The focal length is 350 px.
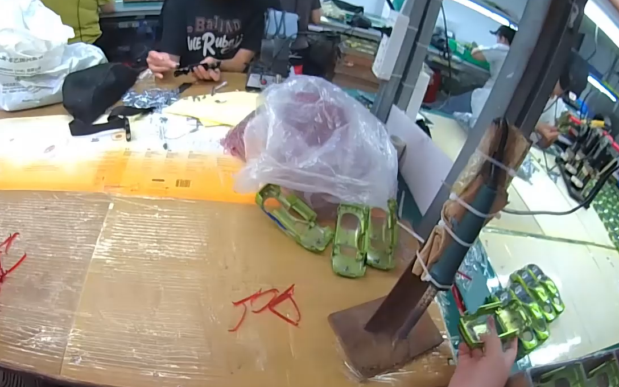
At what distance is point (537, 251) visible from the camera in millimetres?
706

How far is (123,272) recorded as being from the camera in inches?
16.42

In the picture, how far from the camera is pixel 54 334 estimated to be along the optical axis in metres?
0.32

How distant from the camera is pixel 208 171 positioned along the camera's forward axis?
0.61m

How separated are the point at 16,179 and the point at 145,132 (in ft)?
0.94

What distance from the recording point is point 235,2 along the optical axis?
1028 millimetres

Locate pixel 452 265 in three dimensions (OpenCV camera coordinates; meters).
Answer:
(0.133, 0.061, 0.298)

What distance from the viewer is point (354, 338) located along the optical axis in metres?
0.42

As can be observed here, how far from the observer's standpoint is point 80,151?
57.9cm

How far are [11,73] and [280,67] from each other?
0.64m

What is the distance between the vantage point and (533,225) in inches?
30.63

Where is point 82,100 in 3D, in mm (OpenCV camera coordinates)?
(-484, -224, 635)

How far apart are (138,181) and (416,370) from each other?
1.738 ft

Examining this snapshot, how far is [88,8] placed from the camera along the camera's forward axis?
1.54 meters

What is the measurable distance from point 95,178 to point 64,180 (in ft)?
0.20

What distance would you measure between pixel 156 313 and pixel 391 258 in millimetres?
369

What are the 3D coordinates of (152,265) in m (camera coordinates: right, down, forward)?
(-0.214, 0.096, 0.438)

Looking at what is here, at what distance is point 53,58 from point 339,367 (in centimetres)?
86.1
